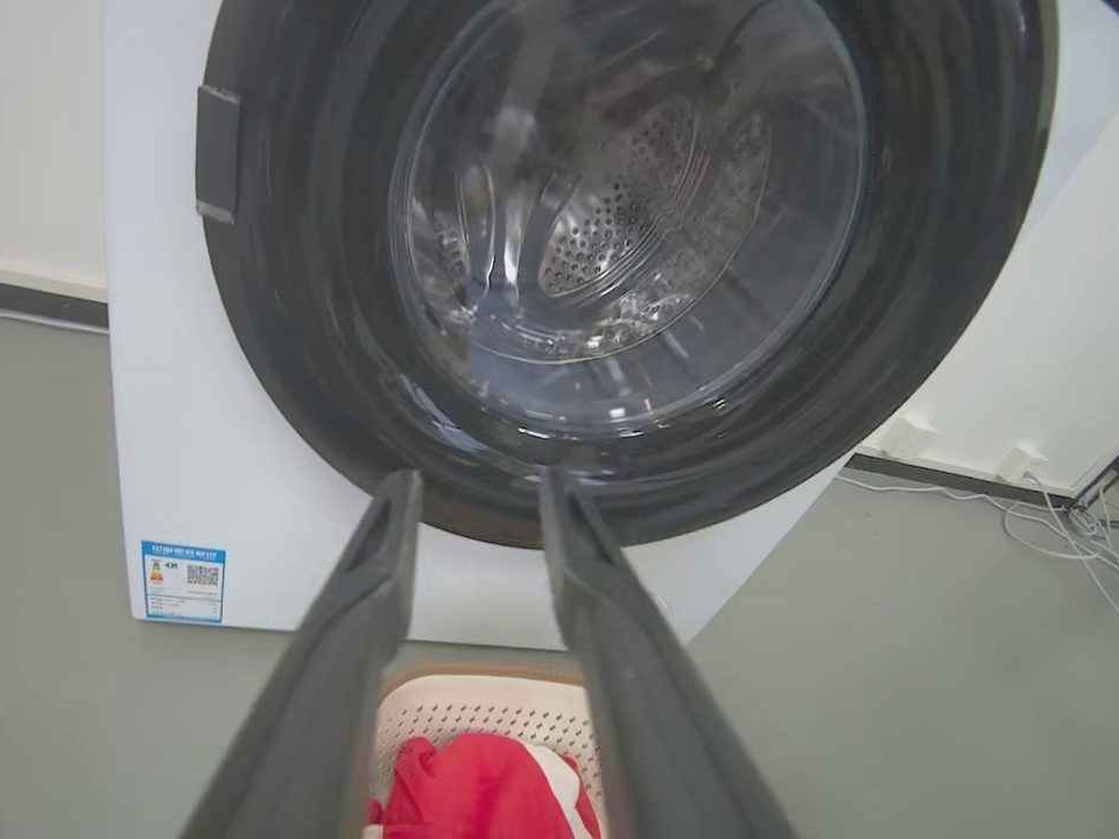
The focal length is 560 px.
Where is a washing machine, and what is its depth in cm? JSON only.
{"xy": [528, 310], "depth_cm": 40.1}
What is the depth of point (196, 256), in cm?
31.4
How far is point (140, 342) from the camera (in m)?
0.340
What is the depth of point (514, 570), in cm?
51.7
